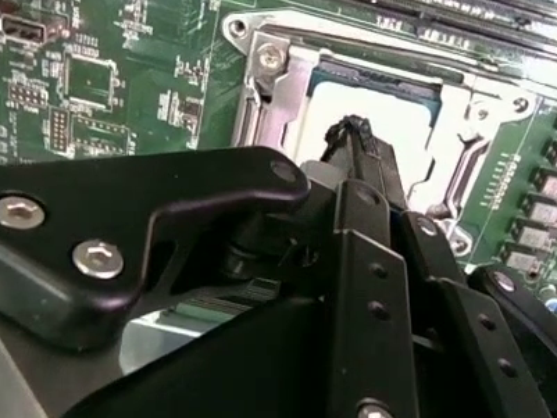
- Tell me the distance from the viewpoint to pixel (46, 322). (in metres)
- It's 0.07 m away.
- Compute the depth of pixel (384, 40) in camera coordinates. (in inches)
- Looks like 7 in.
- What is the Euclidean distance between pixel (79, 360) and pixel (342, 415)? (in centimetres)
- That's roughly 4 cm.
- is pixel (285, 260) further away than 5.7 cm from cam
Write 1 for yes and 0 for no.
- 1
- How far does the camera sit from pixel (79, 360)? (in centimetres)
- It's roughly 7 cm from the lens.
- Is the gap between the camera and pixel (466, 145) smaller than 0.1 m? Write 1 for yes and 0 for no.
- 0
